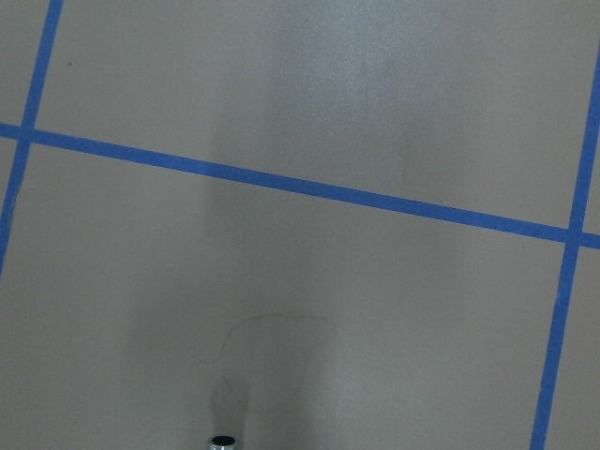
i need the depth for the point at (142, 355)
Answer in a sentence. The camera is separated from the point at (142, 355) by 0.310 meters.
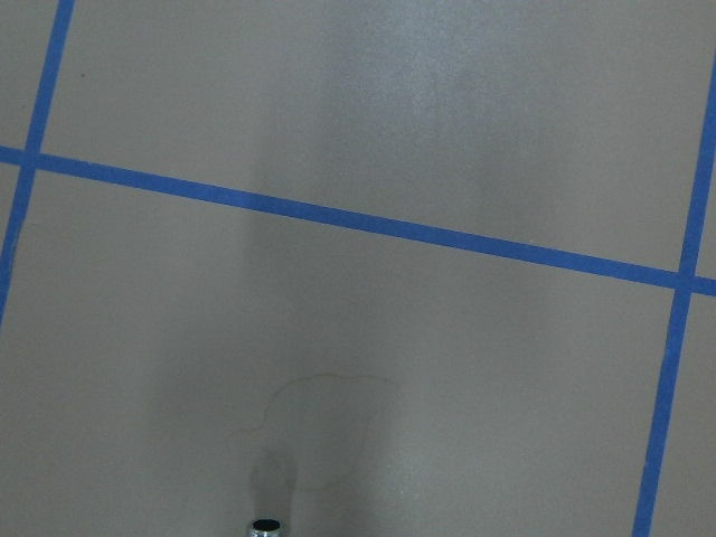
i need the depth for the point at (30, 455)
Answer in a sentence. The camera is separated from the point at (30, 455) by 0.310 meters.
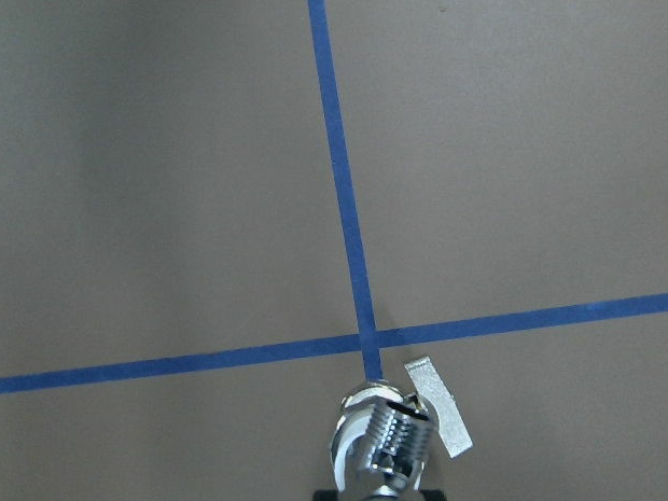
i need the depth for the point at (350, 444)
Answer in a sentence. The camera is separated from the point at (350, 444) by 0.217 meters.
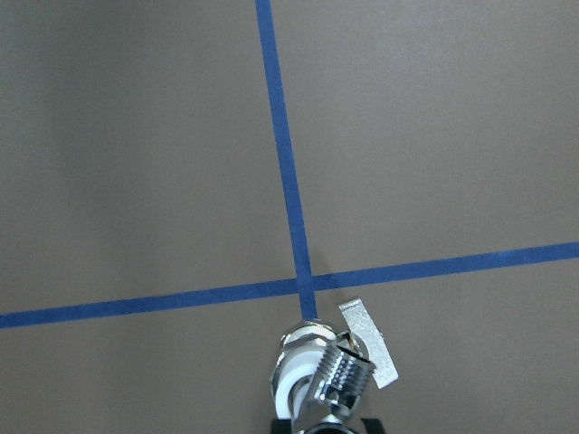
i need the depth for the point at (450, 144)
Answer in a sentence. The camera is separated from the point at (450, 144) by 0.267 meters.
